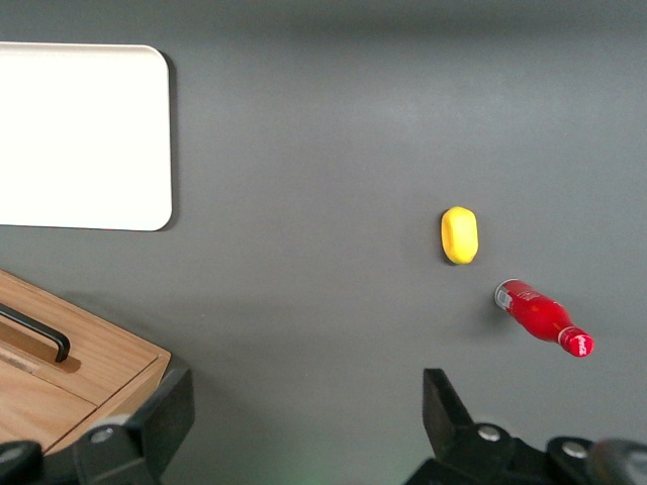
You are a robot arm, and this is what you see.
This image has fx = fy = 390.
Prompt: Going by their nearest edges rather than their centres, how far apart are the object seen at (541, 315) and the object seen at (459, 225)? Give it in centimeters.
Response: 7.0

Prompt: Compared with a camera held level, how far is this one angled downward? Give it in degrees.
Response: 81

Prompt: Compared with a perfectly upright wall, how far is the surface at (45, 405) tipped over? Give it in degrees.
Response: 12

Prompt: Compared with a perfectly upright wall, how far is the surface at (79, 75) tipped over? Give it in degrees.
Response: 88

